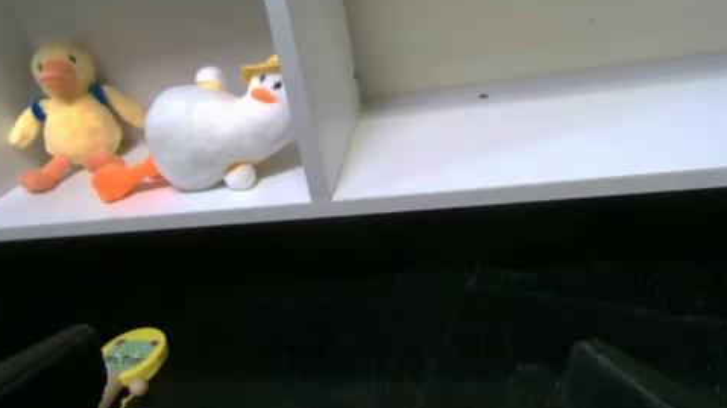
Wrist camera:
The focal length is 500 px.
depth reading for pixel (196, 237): 48.2 centimetres
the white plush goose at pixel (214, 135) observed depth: 33.5 centimetres
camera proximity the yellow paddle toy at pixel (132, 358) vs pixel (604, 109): The yellow paddle toy at pixel (132, 358)
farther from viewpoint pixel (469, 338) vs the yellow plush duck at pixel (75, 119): The yellow plush duck at pixel (75, 119)
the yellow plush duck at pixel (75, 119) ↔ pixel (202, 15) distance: 14.6 centimetres
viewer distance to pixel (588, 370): 9.4 centimetres
